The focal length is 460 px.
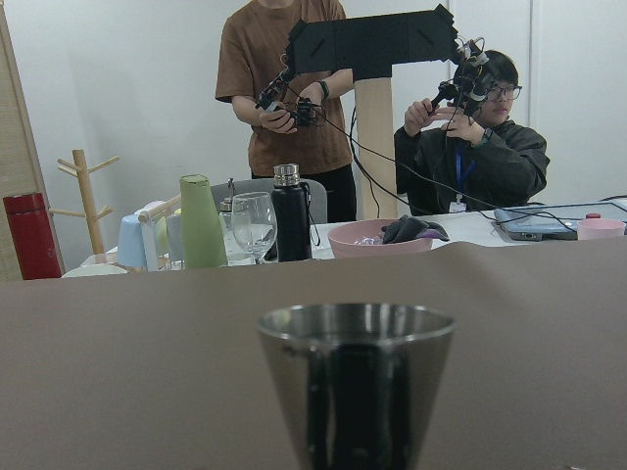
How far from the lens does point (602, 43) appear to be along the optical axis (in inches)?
94.87

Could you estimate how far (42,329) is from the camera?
20.54 inches

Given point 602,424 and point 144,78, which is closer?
point 602,424

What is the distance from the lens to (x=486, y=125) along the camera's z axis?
5.364 ft

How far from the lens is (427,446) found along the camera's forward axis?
28.9 centimetres

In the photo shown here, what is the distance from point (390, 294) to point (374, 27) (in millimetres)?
861

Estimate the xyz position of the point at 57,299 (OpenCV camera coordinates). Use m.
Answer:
(-0.350, 0.084, 0.619)

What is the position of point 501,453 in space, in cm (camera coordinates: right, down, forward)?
(11.4, 13.2, 27.6)

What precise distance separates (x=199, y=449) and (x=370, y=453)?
5.80 inches

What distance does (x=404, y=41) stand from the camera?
1.158 m

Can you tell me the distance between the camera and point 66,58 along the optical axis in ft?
7.908

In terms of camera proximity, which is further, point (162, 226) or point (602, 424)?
point (162, 226)

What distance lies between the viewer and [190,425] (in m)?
0.331

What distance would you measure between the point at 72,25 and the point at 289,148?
158.1 centimetres

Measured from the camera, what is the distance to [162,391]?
379mm

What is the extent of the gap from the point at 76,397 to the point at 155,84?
94.21 inches

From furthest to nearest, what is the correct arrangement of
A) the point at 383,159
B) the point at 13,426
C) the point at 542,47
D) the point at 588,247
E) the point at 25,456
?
the point at 542,47
the point at 383,159
the point at 588,247
the point at 13,426
the point at 25,456

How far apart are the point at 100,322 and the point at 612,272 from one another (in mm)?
601

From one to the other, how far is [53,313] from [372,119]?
2.960 feet

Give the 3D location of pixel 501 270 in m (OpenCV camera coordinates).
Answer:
(0.235, 0.042, 0.572)

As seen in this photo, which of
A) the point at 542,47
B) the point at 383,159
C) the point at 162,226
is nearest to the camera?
the point at 162,226

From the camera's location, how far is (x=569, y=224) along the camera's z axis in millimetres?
1005

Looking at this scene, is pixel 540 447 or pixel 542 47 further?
pixel 542 47
